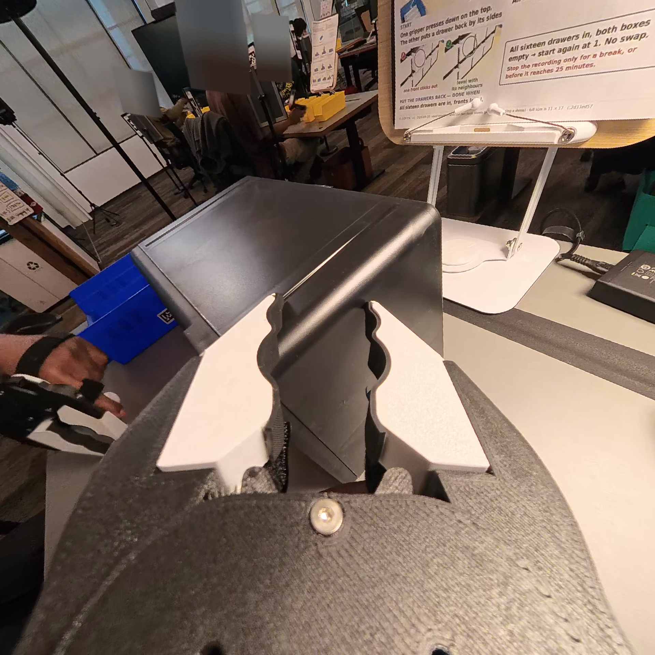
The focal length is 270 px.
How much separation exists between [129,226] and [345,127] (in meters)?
4.001

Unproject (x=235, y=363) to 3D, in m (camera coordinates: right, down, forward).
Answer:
(-0.030, 0.012, 0.091)

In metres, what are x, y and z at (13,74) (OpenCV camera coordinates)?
(-5.099, -4.108, 4.463)

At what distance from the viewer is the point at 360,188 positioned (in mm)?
2653

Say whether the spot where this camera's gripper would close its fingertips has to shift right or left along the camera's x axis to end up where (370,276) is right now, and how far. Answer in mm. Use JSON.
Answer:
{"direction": "right", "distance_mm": 25}

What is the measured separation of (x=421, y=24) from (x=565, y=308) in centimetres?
37.2

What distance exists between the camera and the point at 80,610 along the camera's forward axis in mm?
42

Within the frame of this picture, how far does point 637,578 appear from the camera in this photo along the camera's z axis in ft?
0.618

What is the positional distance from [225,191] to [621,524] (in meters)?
0.460

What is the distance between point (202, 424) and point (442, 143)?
16.81 inches

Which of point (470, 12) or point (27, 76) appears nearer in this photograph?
point (470, 12)

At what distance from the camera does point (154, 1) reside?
4.917m

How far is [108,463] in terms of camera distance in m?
0.062

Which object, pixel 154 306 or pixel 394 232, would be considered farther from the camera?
pixel 154 306

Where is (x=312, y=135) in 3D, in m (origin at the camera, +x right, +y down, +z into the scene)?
(-0.118, -1.496, 2.142)

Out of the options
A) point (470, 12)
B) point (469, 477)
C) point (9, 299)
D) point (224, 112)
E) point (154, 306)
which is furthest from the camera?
point (9, 299)

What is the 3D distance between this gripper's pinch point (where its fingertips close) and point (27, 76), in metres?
7.836

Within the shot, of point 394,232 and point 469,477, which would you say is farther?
point 394,232

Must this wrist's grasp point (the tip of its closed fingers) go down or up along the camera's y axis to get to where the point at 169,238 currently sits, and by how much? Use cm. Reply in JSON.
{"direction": "up", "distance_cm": 7.4}

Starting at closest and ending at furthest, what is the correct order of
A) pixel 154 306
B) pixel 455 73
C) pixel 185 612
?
1. pixel 185 612
2. pixel 455 73
3. pixel 154 306

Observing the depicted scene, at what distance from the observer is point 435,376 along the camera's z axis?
0.088 m

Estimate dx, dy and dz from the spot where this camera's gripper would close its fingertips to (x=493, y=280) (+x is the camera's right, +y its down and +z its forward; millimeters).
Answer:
(231, -50, 226)

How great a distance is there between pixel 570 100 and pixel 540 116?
0.024 metres

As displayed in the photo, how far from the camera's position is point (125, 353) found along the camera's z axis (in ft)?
1.713

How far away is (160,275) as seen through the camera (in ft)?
0.742

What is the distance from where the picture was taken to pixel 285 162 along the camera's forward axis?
204.7cm

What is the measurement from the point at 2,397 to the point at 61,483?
189mm
